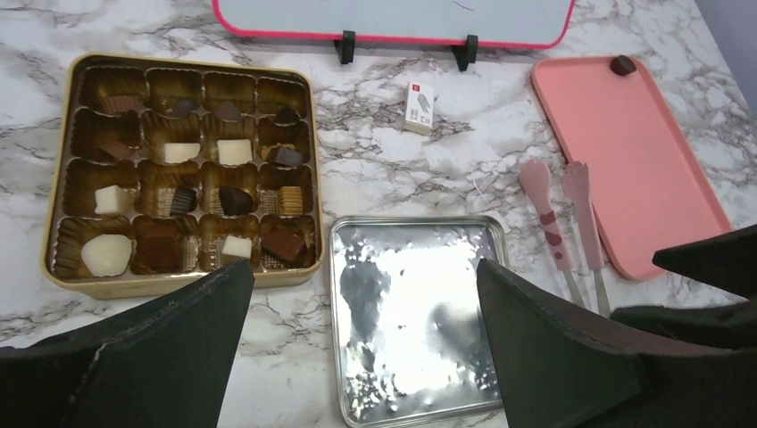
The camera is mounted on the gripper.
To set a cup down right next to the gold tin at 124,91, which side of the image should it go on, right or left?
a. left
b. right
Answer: a
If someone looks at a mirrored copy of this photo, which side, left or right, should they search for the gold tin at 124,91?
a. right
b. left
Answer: a
